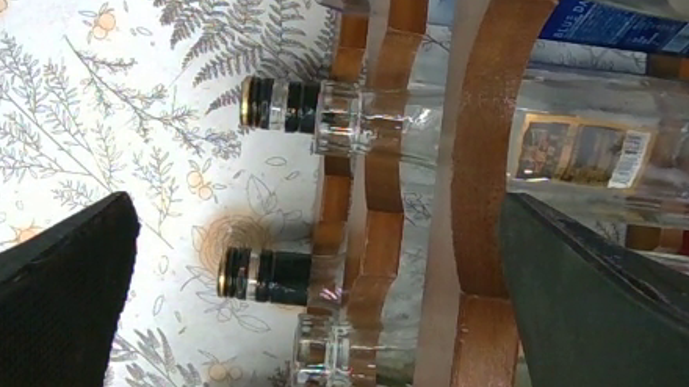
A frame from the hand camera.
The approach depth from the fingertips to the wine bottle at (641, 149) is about 8.4 cm.
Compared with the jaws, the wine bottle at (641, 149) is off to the right.
